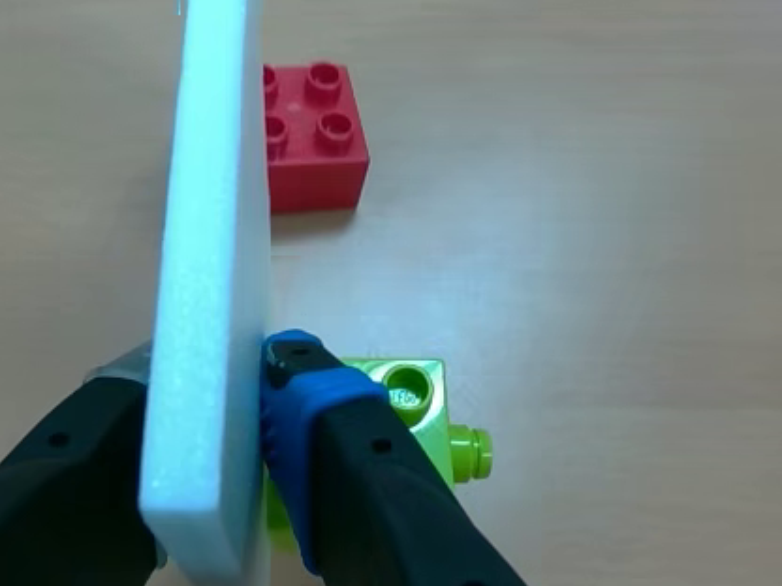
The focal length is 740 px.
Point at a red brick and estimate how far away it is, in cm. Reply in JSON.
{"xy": [314, 136], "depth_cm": 17.9}
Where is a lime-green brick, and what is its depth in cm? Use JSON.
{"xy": [423, 410], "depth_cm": 12.7}
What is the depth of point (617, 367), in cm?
18.8
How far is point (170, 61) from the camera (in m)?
0.22
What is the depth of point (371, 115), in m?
0.22
